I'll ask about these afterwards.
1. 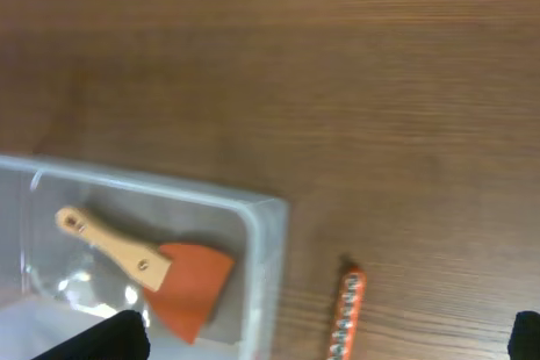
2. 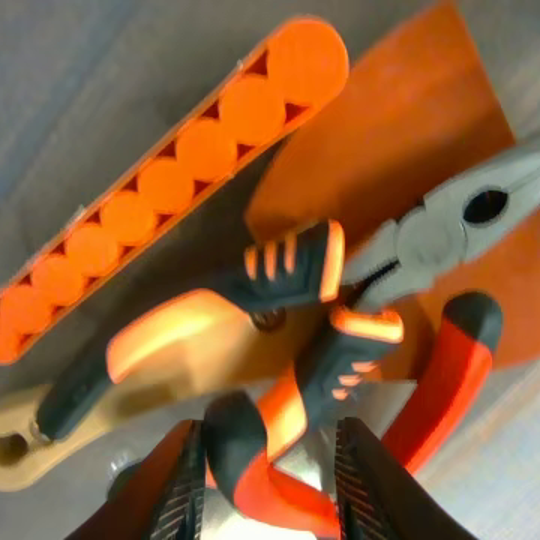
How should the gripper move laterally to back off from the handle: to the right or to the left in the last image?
left

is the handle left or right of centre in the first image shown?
left

